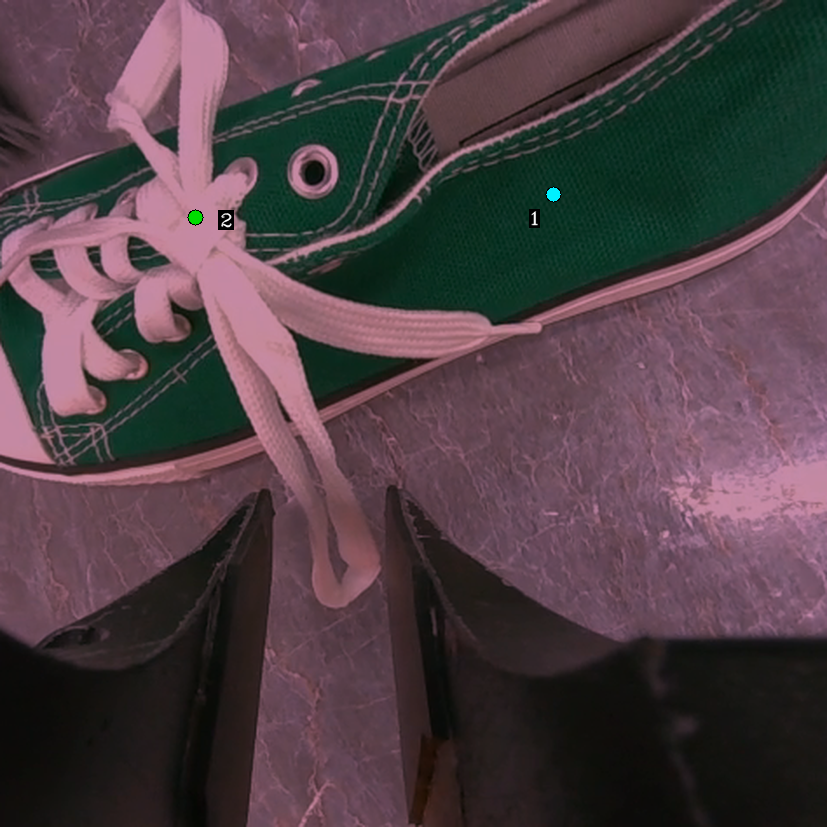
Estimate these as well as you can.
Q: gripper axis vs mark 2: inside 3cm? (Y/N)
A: N
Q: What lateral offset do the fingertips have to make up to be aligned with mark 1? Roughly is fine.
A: 4cm to the right
